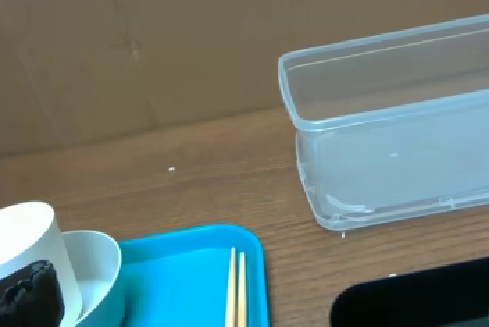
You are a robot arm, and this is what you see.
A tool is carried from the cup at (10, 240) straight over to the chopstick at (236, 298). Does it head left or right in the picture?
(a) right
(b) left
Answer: (a) right
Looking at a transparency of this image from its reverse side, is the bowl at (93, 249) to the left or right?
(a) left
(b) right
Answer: (b) right
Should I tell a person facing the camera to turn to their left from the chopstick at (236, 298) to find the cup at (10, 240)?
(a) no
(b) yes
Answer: (a) no
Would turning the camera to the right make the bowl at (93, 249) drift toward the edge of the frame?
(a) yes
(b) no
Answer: (a) yes
